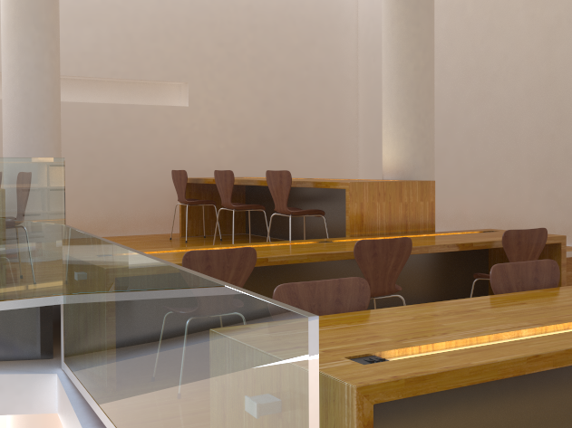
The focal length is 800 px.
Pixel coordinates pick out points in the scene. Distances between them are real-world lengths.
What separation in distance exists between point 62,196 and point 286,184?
1.80m

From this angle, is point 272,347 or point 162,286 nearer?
point 272,347

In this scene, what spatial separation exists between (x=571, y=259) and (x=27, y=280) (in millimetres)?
4330

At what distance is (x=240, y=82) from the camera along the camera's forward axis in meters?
9.10

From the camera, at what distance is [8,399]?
4455 mm

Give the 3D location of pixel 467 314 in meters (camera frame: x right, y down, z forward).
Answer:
(0.59, 0.33, 2.60)

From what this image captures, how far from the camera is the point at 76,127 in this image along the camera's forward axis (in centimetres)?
825

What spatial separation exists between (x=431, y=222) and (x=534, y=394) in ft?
12.7

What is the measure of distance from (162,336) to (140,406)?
0.44 metres

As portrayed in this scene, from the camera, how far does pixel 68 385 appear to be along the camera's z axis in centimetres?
441

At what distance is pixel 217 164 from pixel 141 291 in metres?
6.08

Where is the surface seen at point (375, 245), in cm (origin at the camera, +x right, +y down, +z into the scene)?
(49, 17, 434)

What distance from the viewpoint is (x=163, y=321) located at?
2739 mm

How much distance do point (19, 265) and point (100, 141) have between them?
13.3 ft

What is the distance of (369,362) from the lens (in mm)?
2012

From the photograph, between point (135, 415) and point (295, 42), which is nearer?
point (135, 415)

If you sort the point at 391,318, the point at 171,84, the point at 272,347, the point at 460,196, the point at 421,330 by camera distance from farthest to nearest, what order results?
1. the point at 171,84
2. the point at 460,196
3. the point at 391,318
4. the point at 421,330
5. the point at 272,347

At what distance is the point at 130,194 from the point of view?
337 inches

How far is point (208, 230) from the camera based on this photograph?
27.7 feet

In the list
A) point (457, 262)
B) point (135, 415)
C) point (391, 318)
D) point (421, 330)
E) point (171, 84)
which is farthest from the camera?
point (171, 84)

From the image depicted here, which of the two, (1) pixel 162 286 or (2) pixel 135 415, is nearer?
(1) pixel 162 286

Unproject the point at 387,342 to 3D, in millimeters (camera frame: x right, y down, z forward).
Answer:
(279, 353, 2209)

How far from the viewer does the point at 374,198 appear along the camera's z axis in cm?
563
